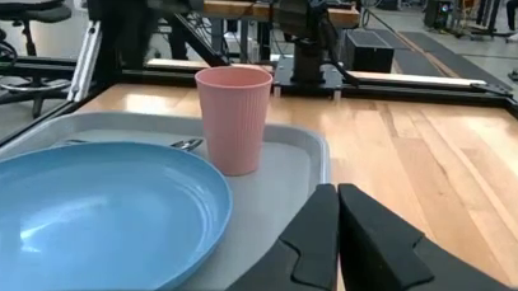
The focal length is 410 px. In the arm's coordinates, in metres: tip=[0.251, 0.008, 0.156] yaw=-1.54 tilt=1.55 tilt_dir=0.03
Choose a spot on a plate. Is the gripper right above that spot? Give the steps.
Plate: pixel (92, 217)
Spot straight below the gripper: below the picture
Error right in the picture ≈ -0.193 m
Error up in the picture ≈ 0.214 m
Picture right, in the arm's axes = (cos(yaw), sin(yaw)) = (cos(-1.54), sin(-1.54)) = (0.031, -1.000)
Picture up, in the arm's axes = (-sin(yaw), cos(yaw)) = (1.000, 0.031)
Move = error right × picture right + error up × picture up = -0.193 × (0.031, -1.000) + 0.214 × (1.000, 0.031) = (0.208, 0.200) m
Target = tip + move = (0.251, 0.008) + (0.208, 0.200) = (0.459, 0.208) m
Length of the move = √(0.208² + 0.200²) = 0.289 m
Lined up (within 0.02 m)? 0.289 ≥ 0.02, so no
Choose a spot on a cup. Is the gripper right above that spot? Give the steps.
Cup: pixel (233, 142)
Spot straight below the gripper: below the picture
Error right in the picture ≈ -0.081 m
Error up in the picture ≈ 0.309 m
Picture right, in the arm's axes = (cos(yaw), sin(yaw)) = (cos(-1.54), sin(-1.54)) = (0.031, -1.000)
Picture up, in the arm's axes = (-sin(yaw), cos(yaw)) = (1.000, 0.031)
Move = error right × picture right + error up × picture up = -0.081 × (0.031, -1.000) + 0.309 × (1.000, 0.031) = (0.306, 0.091) m
Target = tip + move = (0.251, 0.008) + (0.306, 0.091) = (0.557, 0.099) m
Length of the move = √(0.306² + 0.091²) = 0.319 m
Lined up (within 0.02 m)? 0.319 ≥ 0.02, so no
